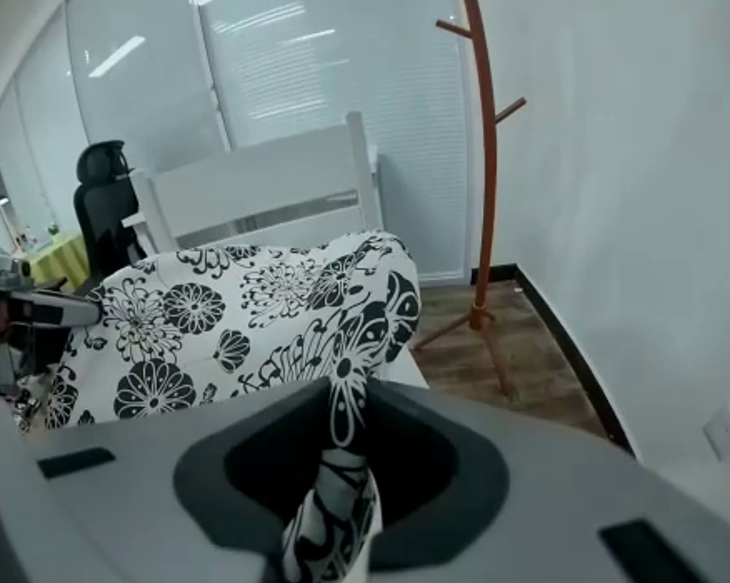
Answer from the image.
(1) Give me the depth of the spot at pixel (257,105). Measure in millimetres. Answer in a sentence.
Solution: From where the picture was taken, the spot at pixel (257,105) is about 871 mm away.
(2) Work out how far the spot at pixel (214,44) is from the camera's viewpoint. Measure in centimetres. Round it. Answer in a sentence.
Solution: The depth of the spot at pixel (214,44) is 68 cm.
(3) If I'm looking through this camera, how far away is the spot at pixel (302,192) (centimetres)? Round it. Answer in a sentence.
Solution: Seen from the camera, the spot at pixel (302,192) lies at a depth of 36 cm.
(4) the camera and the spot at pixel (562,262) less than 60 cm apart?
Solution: No
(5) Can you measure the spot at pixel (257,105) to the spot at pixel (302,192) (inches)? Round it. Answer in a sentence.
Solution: The estimated distance from the spot at pixel (302,192) to the spot at pixel (257,105) is 36 in.
